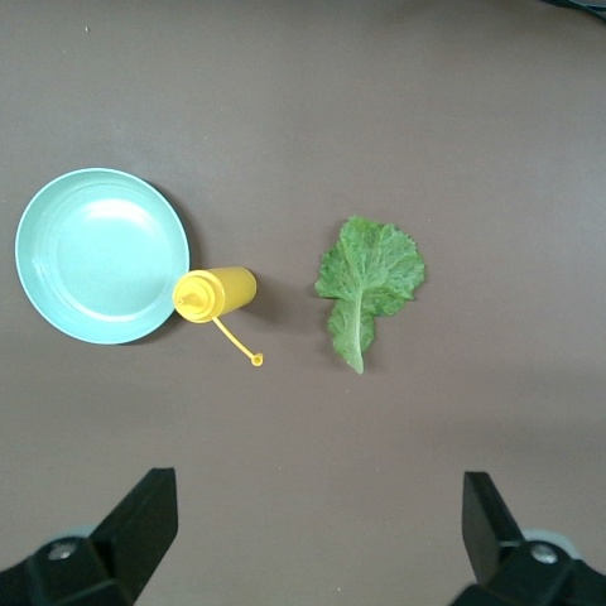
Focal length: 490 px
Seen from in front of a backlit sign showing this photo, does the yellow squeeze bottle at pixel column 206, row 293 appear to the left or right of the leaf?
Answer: left
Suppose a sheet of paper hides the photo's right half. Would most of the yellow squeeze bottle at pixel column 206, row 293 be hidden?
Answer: no
